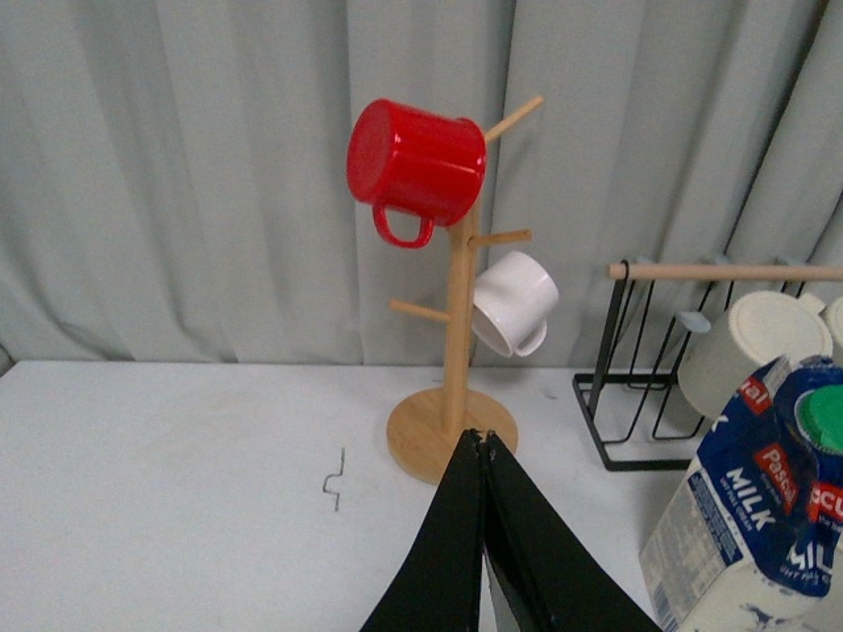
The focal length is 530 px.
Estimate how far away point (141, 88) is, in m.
0.425
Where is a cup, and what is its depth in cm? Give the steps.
Position in the image: (414, 161)
Edges: (347, 162), (479, 193)
Span in pixels = sqrt((479 - 347)**2 + (193 - 162)**2) = 136 px
Real span ~ 9.1 cm
Depth = focal length * real span / span in pixels = 530 * 9.1 / 136 = 35.5 cm
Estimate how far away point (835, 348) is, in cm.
39.7
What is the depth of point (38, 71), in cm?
40.2
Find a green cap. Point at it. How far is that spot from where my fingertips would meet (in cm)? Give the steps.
Where the fingertips would meet: pixel (467, 434), depth ~ 10.2 cm
Green cap: pixel (821, 411), depth ~ 25.6 cm
Ahead = object depth - fingertip depth = 25.6 - 10.2 = 15.4 cm
Right of the fingertips ~ 18.7 cm
Down from the fingertips ~ 2.2 cm
Total distance = sqrt(ahead**2 + right**2 + down**2) = sqrt(15.4**2 + 18.7**2 + 2.2**2) = 24.3 cm
